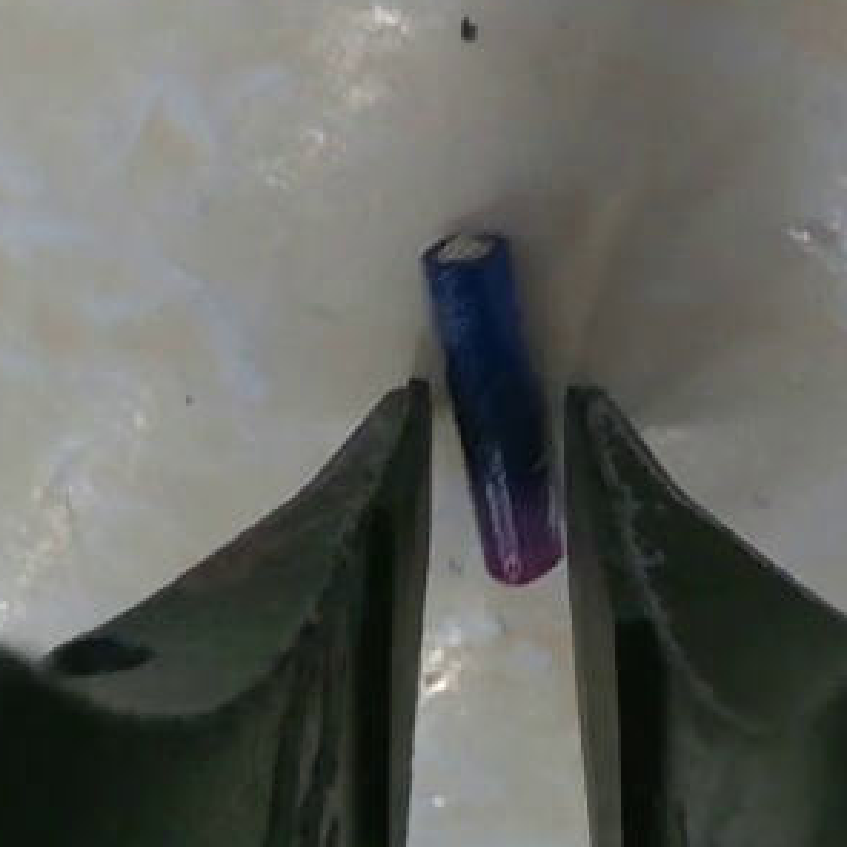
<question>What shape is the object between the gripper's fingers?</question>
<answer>A short cylinder</answer>
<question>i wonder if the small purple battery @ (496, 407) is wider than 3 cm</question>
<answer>No</answer>
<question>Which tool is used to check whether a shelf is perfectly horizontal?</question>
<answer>A spirit level</answer>
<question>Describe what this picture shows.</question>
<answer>Two dark gripper fingers are on either side of a small blue and purple cylinder lying on a pale, mottled, shiny surface.</answer>
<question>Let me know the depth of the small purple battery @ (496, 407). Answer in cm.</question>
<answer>14.5 cm</answer>
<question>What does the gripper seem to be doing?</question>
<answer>Getting ready to pick something up</answer>
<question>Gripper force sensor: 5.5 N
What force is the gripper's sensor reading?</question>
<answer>The gripper force sensor reads 5.5 N.</answer>
